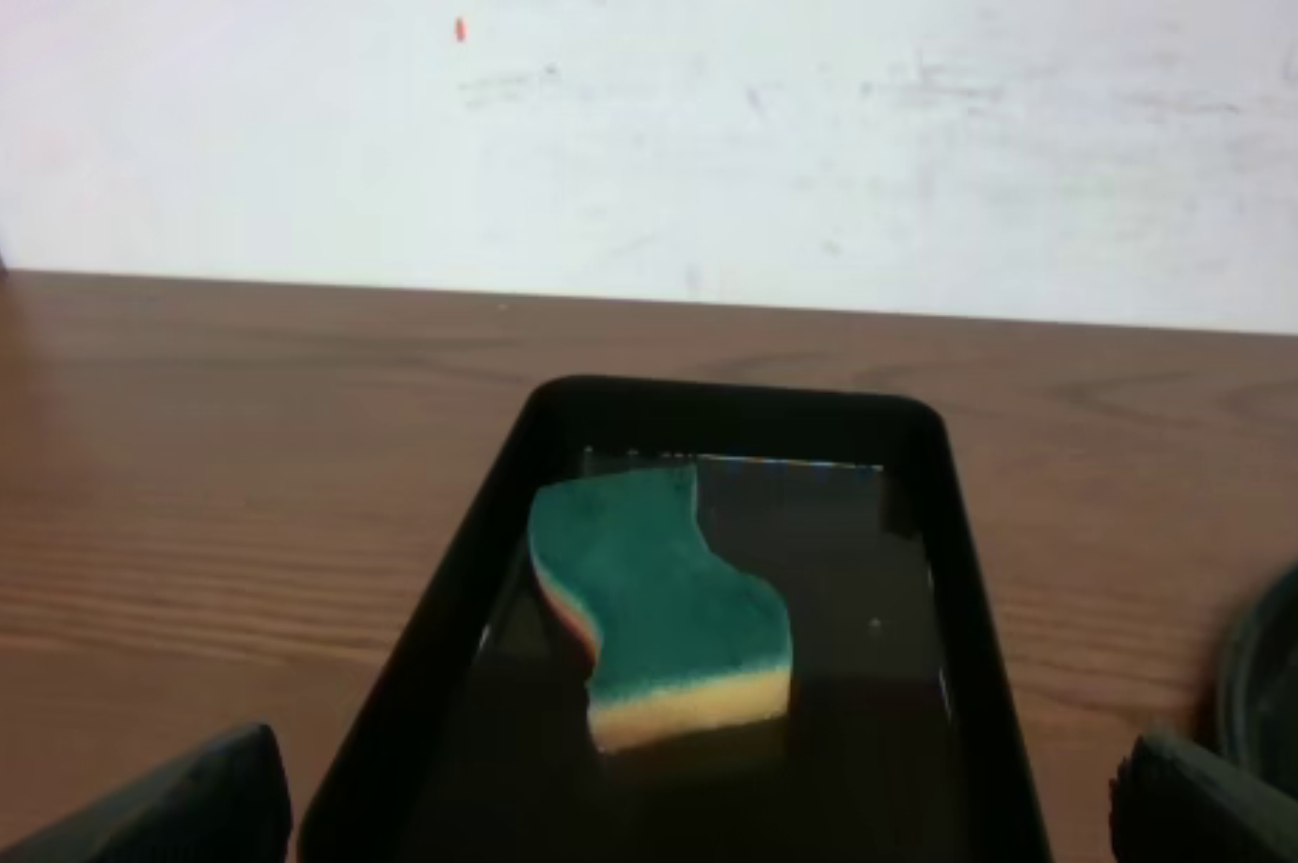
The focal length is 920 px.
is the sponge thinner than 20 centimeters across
Yes
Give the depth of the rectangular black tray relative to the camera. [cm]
Close to 27.1 centimeters.
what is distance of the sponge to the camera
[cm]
About 30.8 centimeters from the camera.
